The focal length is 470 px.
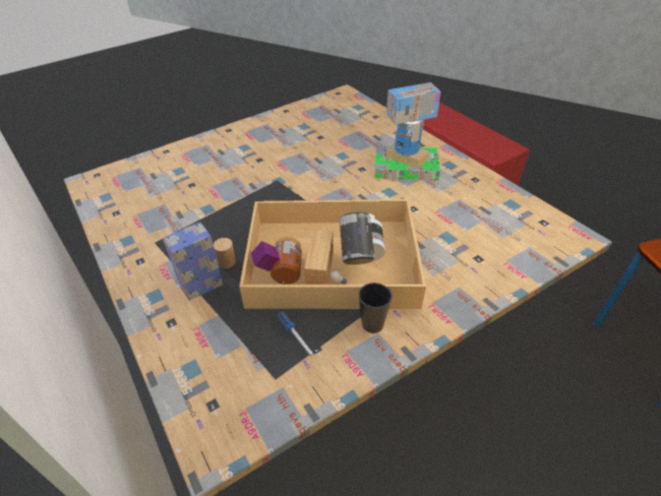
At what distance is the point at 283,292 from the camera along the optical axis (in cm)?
101.7

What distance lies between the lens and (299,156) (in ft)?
4.956

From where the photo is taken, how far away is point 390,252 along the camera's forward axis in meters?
1.181

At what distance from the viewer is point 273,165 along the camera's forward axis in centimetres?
147.6

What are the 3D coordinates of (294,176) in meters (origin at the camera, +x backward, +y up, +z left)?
(-1.431, 0.220, 0.111)

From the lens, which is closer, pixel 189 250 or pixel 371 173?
pixel 189 250

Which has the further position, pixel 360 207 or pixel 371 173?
pixel 371 173

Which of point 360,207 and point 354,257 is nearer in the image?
point 354,257

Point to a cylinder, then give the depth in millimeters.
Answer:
(224, 253), 1113 millimeters

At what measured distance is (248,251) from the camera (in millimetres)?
1084

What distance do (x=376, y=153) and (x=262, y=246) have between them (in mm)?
578

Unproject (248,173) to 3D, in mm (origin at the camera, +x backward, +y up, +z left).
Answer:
(-1447, 233, 258)

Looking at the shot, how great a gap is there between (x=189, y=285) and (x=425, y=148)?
2.790 feet

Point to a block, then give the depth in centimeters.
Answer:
(319, 258), 106.1 centimeters

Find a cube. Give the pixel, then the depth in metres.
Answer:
[265, 256], 1.045 metres

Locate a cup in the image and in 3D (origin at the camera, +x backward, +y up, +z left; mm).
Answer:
(374,298), at (-1006, -108, -93)

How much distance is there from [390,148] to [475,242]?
15.81 inches

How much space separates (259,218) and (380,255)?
34.3 cm

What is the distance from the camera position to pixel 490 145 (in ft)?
6.921

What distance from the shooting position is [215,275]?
3.528 ft

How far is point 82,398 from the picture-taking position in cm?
77.6
